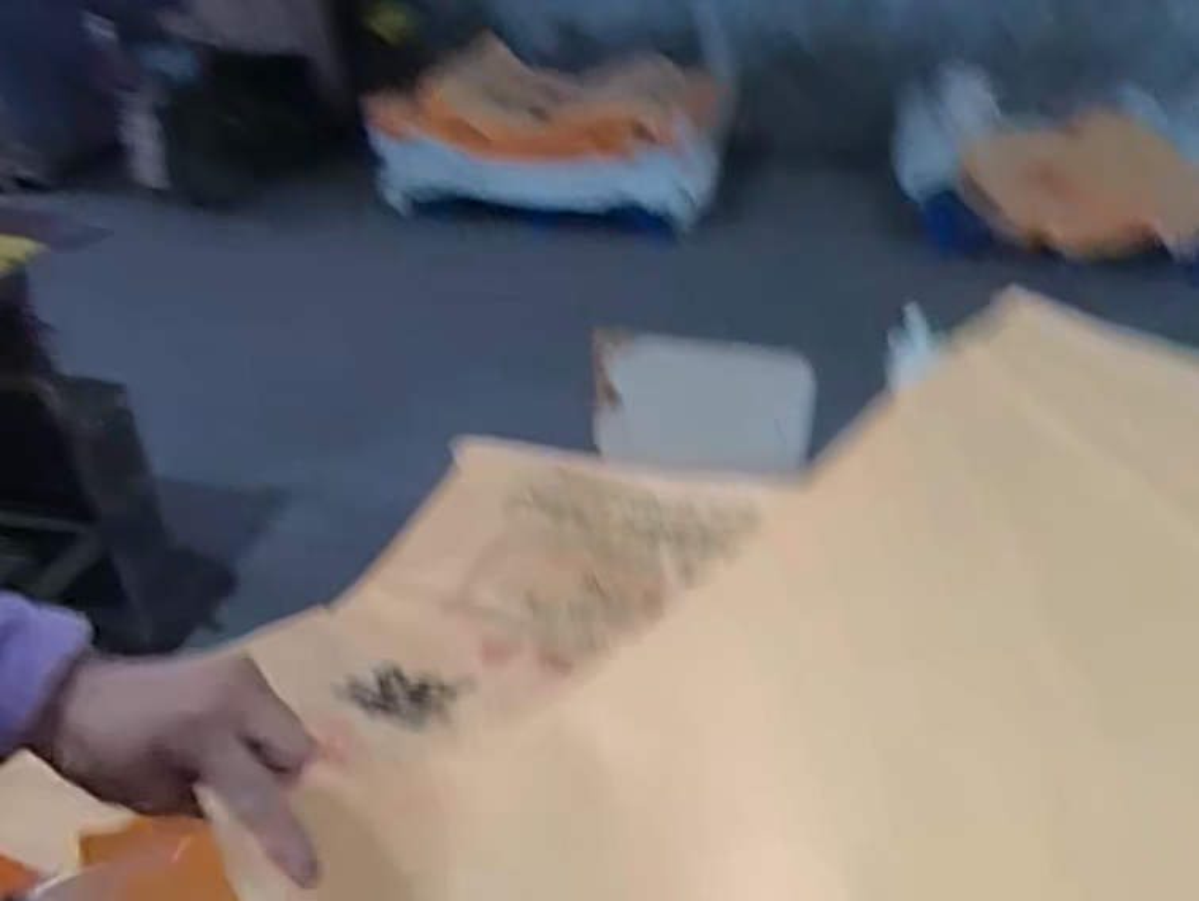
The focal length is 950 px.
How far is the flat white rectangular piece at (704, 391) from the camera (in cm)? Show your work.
Edges: (595, 389), (814, 414)
True size ≈ 32.9 cm
Size in pixels = sqrt((814 - 595)^2 + (414 - 389)^2) = 220 px
Distance = focal length * true size / size in pixels = 950 * 32.9 / 220 = 142.1 cm
